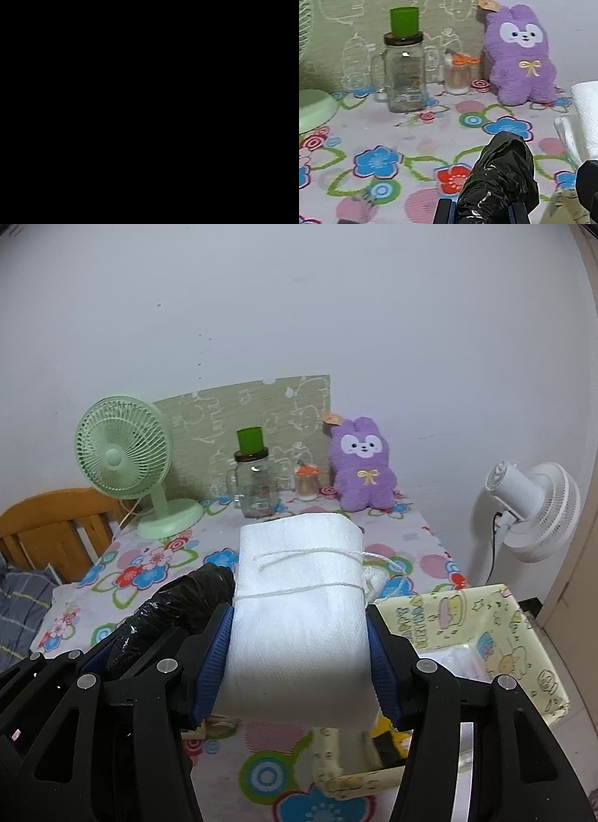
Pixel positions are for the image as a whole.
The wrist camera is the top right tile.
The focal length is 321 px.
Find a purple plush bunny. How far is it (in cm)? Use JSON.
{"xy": [522, 55], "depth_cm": 60.5}
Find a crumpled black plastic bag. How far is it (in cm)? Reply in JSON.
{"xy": [499, 180], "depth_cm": 11.0}
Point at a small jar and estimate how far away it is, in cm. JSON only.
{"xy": [461, 73], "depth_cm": 63.8}
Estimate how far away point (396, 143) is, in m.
0.49
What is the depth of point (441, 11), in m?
0.65
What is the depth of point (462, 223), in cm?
9.7
